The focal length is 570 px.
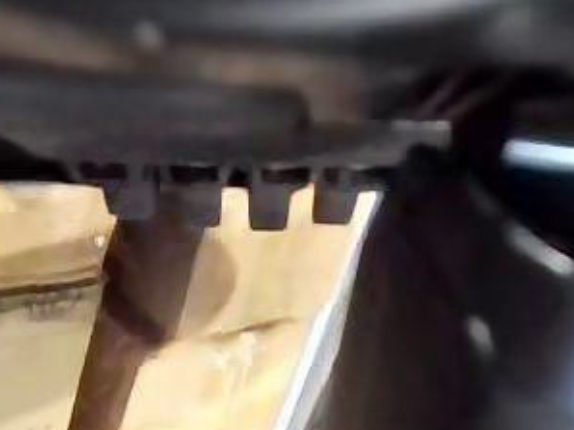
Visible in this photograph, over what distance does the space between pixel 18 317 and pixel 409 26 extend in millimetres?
266

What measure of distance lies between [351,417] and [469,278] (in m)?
0.02

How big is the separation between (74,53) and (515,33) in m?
0.04

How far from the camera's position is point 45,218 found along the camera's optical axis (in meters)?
0.26

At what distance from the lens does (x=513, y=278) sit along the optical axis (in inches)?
1.79

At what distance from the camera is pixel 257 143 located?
0.07 metres

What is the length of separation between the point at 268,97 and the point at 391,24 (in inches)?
0.57

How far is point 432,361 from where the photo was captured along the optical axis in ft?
0.16

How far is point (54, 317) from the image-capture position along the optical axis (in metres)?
0.28

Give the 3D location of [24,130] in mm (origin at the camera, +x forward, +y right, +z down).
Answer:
(68, -32, -10)

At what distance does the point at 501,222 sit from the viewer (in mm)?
48

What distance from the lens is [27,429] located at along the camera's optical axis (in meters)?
0.30

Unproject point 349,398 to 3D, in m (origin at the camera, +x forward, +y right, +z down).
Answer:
(0.057, 0.006, 0.018)

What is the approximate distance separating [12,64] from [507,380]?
0.168 feet

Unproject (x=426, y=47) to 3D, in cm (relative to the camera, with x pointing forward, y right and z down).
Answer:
(5.4, 1.2, -1.5)

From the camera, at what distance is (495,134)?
0.05 m

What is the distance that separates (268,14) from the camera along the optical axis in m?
0.05

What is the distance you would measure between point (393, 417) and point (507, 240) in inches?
0.71
